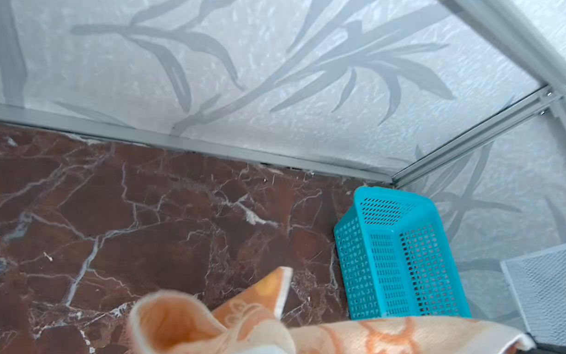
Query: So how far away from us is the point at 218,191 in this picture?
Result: The point at 218,191 sits about 51.9 cm away.
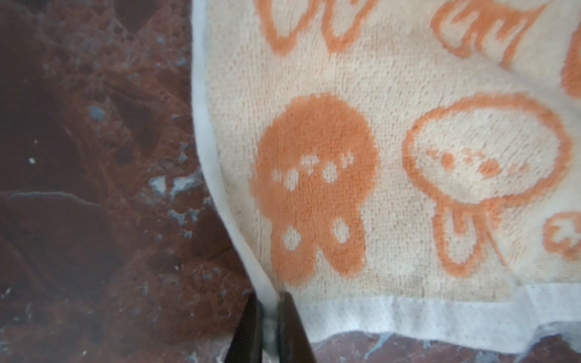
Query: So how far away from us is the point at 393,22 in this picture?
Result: The point at 393,22 sits about 8.6 cm away.
